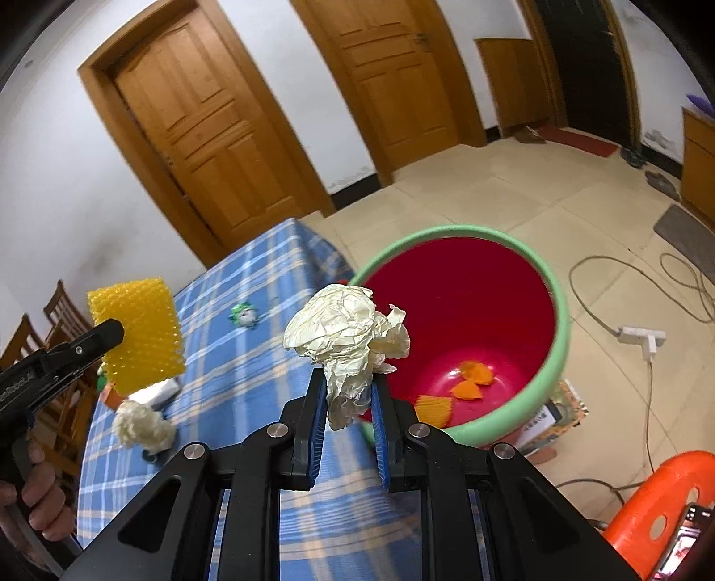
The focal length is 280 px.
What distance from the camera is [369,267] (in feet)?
1.074

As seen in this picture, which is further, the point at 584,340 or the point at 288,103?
the point at 288,103

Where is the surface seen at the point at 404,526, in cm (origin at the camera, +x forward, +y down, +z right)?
(11.9, 12.6, 3.0)

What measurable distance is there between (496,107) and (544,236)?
1.447 m

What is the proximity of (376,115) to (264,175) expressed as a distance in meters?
0.895

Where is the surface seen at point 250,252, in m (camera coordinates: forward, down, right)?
(0.453, -0.093, -0.176)

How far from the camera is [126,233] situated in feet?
4.458

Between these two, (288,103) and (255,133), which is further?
(255,133)

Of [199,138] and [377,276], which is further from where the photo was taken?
[199,138]

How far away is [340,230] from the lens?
157.7 centimetres

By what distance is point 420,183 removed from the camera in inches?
63.48

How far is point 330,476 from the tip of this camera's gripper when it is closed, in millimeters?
76

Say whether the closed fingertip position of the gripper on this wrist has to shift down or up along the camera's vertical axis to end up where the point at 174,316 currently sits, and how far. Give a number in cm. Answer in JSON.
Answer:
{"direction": "up", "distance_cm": 2.9}

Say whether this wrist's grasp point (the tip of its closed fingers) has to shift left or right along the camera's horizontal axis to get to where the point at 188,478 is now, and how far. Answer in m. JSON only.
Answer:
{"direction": "left", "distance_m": 0.042}

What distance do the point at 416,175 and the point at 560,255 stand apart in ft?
3.927

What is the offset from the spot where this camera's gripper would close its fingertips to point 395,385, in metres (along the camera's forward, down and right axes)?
(0.273, 0.083, 0.065)

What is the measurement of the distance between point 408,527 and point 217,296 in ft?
1.293

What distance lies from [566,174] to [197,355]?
1.860 m

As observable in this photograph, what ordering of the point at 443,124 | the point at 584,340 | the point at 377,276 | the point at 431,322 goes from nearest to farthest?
the point at 377,276 < the point at 431,322 < the point at 584,340 < the point at 443,124

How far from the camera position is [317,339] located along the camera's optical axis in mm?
107

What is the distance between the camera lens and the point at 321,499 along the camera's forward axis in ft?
0.463

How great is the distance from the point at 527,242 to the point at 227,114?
1.867 metres

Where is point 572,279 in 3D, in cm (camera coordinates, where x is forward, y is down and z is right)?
(73.0, -9.3, 76.5)

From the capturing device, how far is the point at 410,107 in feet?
5.322

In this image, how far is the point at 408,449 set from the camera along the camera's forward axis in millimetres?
76

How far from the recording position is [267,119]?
56.58 inches

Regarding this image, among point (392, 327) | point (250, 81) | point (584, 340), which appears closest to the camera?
point (392, 327)
